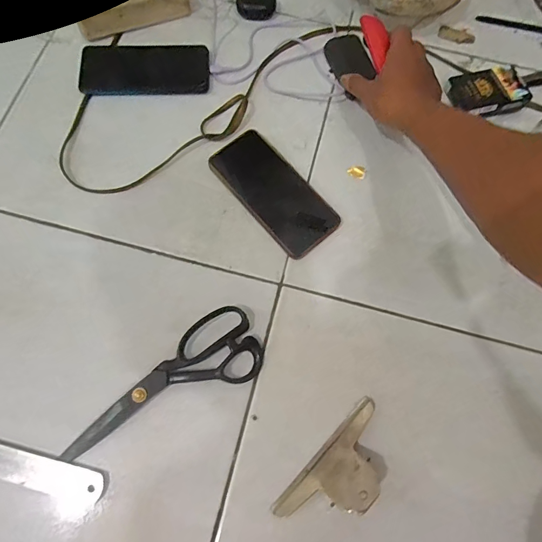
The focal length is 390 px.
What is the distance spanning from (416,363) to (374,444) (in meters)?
0.097

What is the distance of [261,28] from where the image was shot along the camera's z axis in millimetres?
565

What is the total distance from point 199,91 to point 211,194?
0.513 feet

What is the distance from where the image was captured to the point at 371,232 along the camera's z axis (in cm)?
47.3

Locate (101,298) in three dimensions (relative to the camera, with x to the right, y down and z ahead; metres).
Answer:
(-0.189, 0.031, 0.440)

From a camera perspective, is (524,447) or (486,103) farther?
(486,103)

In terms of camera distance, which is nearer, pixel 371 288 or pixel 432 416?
pixel 432 416

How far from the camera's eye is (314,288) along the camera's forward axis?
1.489 ft

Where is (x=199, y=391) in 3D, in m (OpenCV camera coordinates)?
(-0.075, 0.125, 0.412)

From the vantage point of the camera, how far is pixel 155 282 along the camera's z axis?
0.451m

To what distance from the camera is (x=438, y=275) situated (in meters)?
0.467

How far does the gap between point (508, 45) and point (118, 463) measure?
0.733 meters

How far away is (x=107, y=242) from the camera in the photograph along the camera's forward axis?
0.463m

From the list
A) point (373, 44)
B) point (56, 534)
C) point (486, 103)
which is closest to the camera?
point (56, 534)

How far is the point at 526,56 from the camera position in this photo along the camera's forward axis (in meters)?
0.562

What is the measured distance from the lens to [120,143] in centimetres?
49.7

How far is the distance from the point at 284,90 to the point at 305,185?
0.150 m

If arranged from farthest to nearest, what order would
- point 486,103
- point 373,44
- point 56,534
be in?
1. point 486,103
2. point 373,44
3. point 56,534

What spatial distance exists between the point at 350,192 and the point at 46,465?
0.441m

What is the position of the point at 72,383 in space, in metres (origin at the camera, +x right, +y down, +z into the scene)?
(-0.207, 0.118, 0.413)

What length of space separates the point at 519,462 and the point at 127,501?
15.44 inches

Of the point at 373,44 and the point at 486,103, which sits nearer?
the point at 373,44
